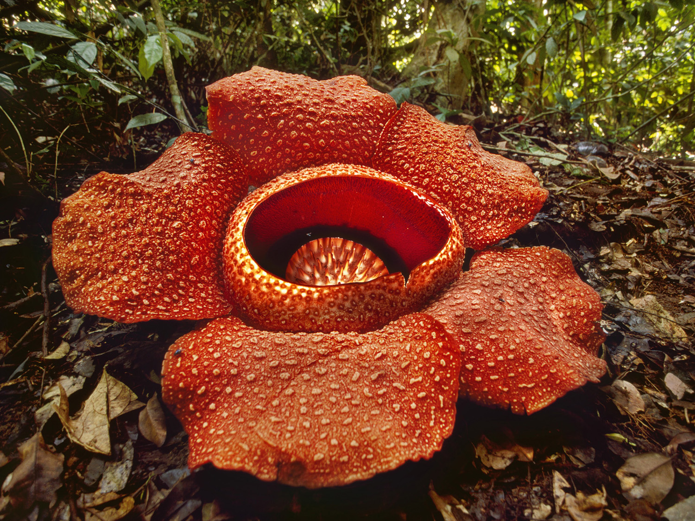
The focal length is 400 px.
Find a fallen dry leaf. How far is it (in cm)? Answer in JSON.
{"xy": [97, 413], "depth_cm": 50.0}
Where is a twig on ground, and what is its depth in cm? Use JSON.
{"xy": [531, 153], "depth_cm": 106.1}
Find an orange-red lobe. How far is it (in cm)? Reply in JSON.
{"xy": [312, 399], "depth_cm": 40.0}
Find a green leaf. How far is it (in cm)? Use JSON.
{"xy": [45, 29], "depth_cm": 61.2}
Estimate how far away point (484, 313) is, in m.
0.47
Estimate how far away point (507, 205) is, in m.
0.59
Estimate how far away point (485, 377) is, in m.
0.44
